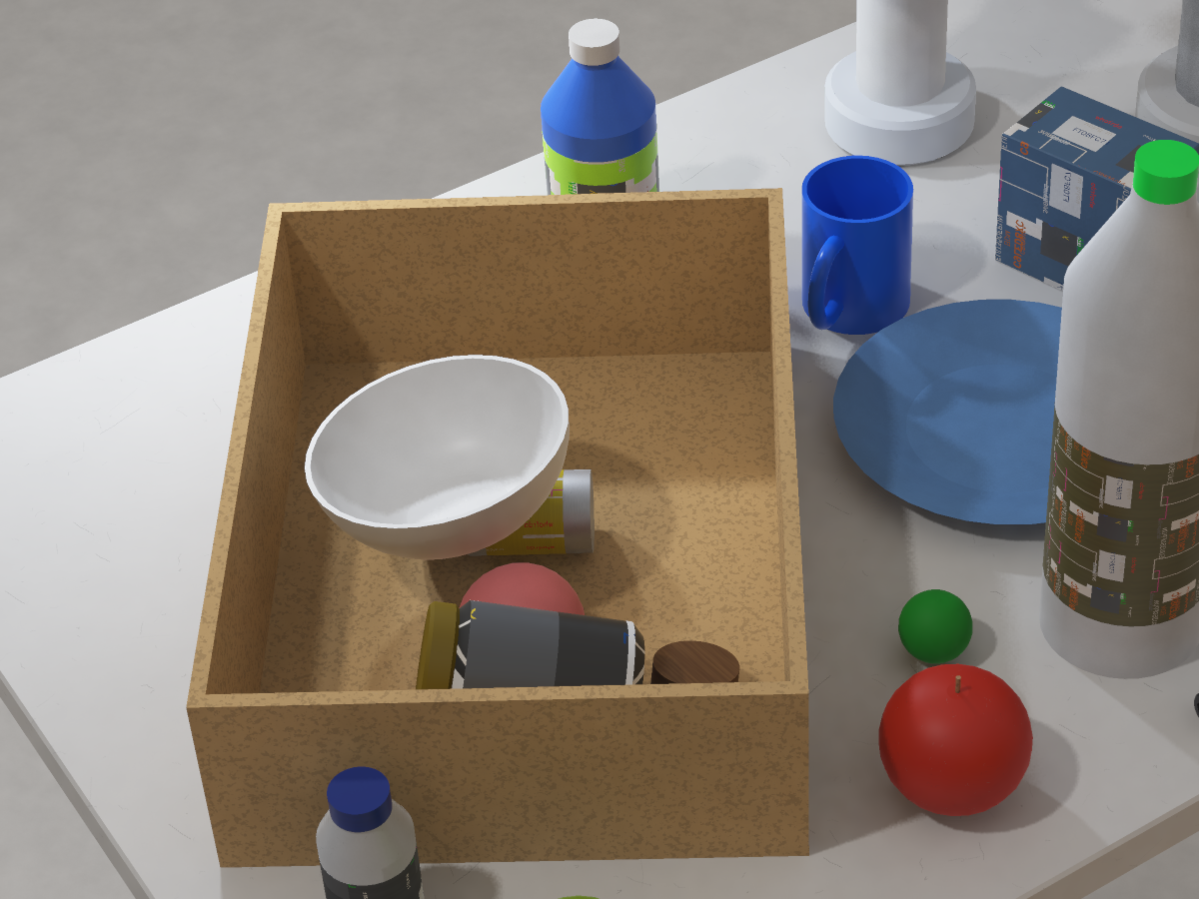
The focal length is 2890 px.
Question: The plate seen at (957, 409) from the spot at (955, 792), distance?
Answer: 0.33 meters.

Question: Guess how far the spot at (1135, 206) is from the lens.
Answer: 1.38 meters.

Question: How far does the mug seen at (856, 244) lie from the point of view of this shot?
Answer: 1.72 meters.

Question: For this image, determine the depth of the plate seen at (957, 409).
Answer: 1.70 meters.

